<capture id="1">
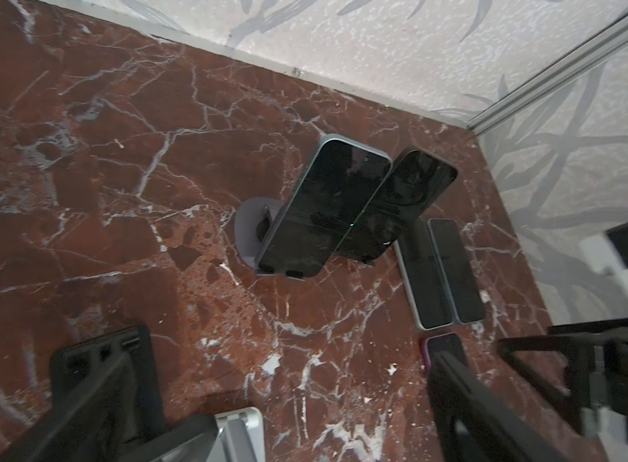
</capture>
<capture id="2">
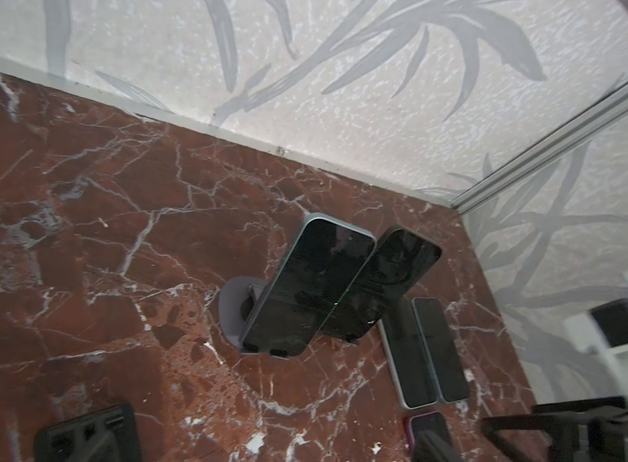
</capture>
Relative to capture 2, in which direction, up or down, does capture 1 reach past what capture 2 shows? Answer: Down.
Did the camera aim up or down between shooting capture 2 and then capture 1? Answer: Down.
